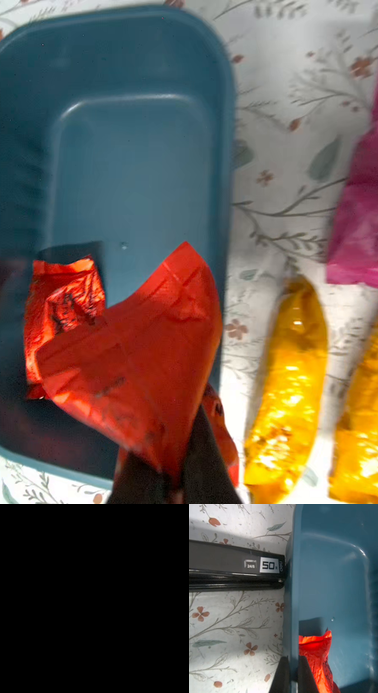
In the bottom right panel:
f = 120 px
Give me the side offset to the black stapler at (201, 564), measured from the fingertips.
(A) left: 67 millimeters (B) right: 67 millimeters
A
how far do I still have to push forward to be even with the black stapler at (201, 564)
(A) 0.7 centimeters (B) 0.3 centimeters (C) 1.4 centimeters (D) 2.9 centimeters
D
